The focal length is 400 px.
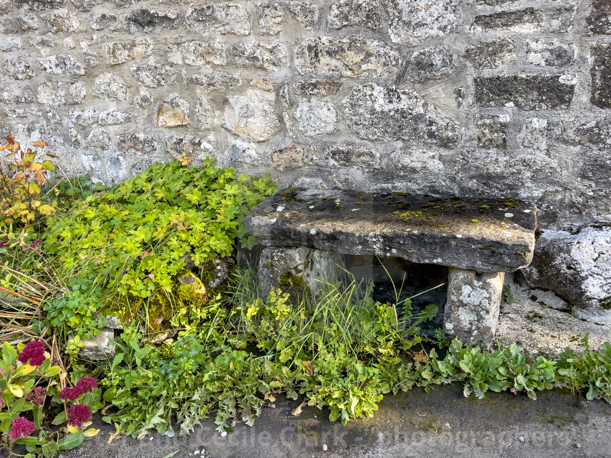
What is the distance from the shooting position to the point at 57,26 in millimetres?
2938

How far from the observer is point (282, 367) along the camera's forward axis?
1.95 m

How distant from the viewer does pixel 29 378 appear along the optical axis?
181 cm

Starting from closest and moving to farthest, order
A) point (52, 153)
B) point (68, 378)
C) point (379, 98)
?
1. point (68, 378)
2. point (379, 98)
3. point (52, 153)

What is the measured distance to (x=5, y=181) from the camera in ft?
9.34

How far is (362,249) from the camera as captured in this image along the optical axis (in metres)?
2.03

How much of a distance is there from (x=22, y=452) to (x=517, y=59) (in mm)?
3026

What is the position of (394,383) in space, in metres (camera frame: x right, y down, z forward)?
(0.42, 0.74, 1.93)

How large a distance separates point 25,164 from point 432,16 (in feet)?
9.04

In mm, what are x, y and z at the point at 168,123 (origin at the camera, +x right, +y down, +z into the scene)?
(-987, -762, 2908)

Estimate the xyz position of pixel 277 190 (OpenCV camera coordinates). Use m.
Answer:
(-0.19, -0.27, 2.80)

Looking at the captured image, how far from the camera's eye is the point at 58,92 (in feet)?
10.2

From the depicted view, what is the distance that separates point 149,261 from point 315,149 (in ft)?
4.11

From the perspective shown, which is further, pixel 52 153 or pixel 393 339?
pixel 52 153

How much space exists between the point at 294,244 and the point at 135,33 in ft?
6.30

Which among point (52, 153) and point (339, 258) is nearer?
point (339, 258)

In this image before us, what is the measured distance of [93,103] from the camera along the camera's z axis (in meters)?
3.07

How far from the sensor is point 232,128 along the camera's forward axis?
2.81m

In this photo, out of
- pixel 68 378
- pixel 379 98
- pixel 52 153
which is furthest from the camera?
pixel 52 153

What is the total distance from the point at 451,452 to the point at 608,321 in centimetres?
124

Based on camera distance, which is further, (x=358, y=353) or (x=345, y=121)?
(x=345, y=121)

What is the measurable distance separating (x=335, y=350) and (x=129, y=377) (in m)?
1.00

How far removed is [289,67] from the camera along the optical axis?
8.43 ft
